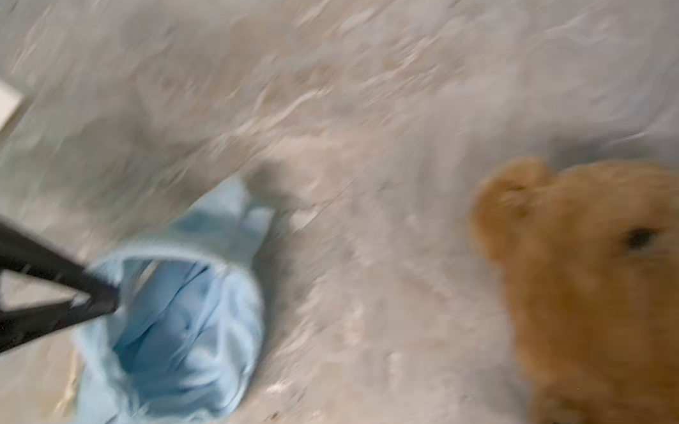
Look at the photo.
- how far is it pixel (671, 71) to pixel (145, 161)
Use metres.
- 0.420 metres
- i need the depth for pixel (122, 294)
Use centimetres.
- 27.6 centimetres
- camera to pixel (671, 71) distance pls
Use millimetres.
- 289 millimetres
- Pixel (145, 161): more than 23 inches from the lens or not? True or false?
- False
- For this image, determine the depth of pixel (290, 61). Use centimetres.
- 39.1 centimetres
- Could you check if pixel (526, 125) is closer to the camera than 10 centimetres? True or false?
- False
